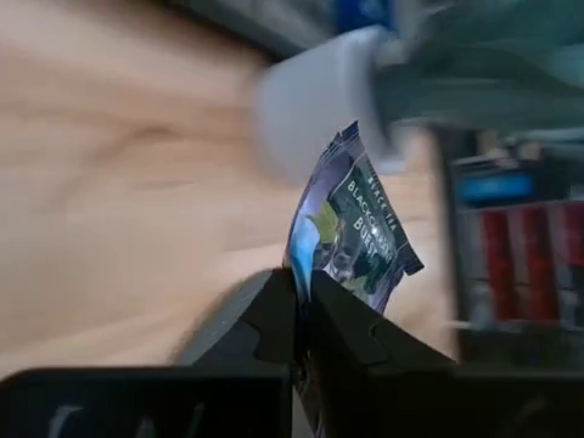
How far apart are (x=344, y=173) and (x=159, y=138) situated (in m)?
0.117

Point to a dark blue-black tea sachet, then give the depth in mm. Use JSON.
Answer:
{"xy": [354, 231], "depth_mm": 121}

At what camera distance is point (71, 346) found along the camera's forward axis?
14.9 centimetres

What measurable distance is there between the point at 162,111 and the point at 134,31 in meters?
0.041

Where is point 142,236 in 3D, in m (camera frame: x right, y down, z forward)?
(-0.071, 0.008, 0.182)

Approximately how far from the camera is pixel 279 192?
27.9cm

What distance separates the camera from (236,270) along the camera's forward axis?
0.234 m

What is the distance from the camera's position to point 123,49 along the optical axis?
18.4 cm

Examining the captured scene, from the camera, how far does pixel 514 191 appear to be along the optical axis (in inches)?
156.75

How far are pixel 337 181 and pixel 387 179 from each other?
0.359m

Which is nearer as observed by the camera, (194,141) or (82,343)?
(82,343)

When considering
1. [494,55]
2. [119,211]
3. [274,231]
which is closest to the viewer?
[119,211]

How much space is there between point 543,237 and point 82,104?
14.518 ft

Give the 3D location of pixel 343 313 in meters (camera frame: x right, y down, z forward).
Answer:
(0.010, 0.018, 0.078)

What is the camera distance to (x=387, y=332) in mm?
70

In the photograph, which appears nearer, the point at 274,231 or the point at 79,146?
the point at 79,146

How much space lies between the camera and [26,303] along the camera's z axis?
13.7 cm

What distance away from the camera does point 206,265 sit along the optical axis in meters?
0.213
